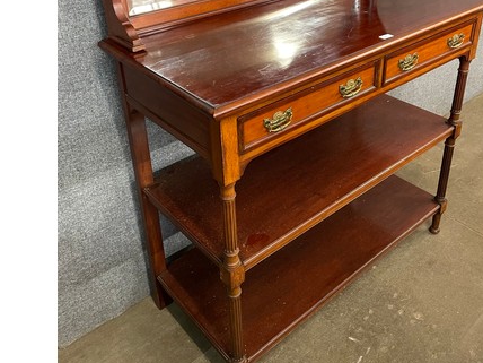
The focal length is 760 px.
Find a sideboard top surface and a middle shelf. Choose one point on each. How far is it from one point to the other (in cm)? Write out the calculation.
Sideboard top surface: at (298, 36), depth ≈ 209.3 cm
Middle shelf: at (298, 179), depth ≈ 235.9 cm
Difference across the image ≈ 40.8 cm
Depth difference = 235.9 - 209.3 = 26.6 cm
Straight-line distance = √(difference across the image² + depth difference²) = √(40.8² + 26.6²) = 48.7 cm
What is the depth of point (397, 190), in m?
2.915
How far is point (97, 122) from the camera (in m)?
2.237
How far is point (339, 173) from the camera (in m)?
2.382
